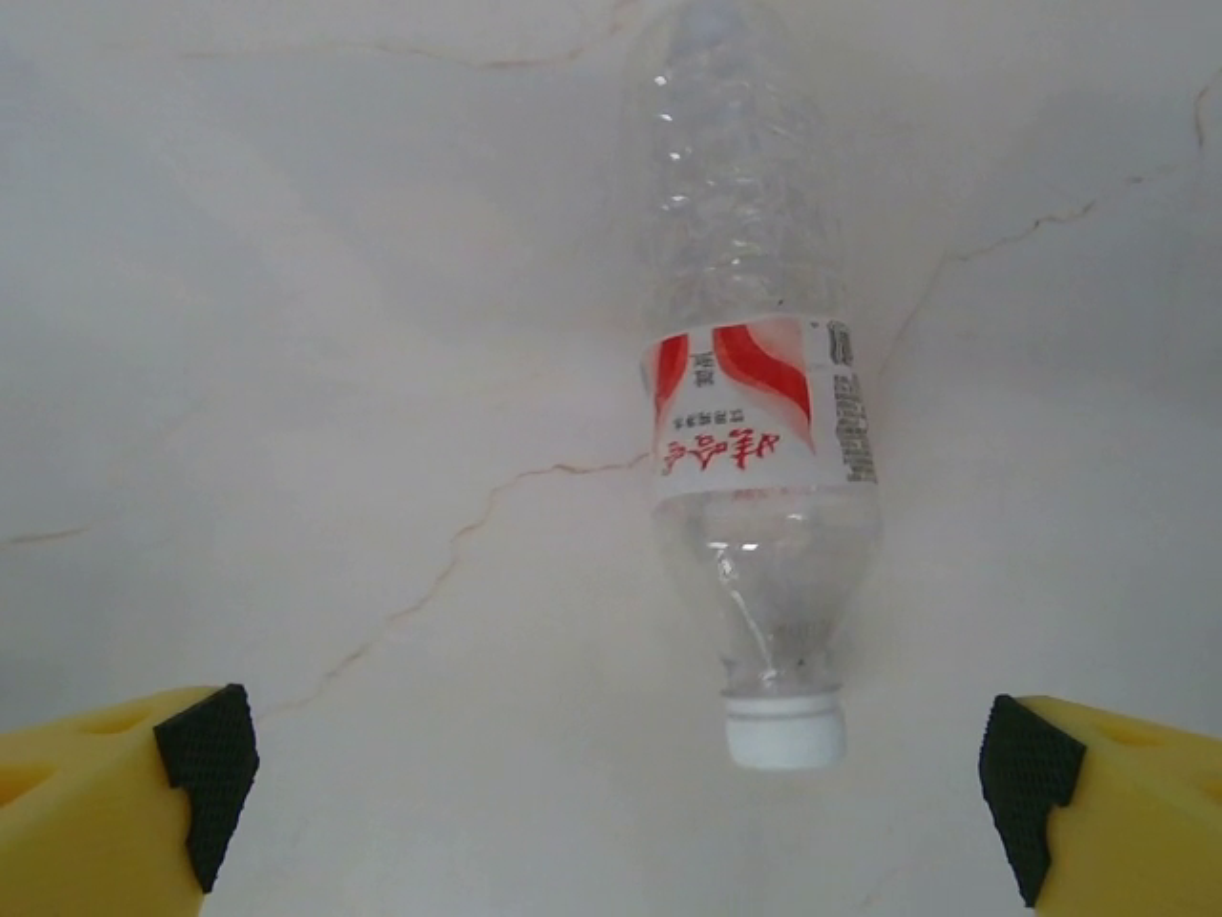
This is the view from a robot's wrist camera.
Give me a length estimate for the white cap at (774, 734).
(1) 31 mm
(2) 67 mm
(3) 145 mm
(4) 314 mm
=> (1) 31 mm
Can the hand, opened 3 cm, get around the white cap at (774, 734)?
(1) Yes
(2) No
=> (1) Yes
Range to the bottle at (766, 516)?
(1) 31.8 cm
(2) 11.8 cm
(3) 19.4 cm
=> (3) 19.4 cm
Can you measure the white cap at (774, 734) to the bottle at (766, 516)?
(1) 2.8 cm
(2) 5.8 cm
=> (2) 5.8 cm
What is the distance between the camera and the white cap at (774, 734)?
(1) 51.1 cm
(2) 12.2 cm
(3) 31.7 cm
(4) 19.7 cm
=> (4) 19.7 cm
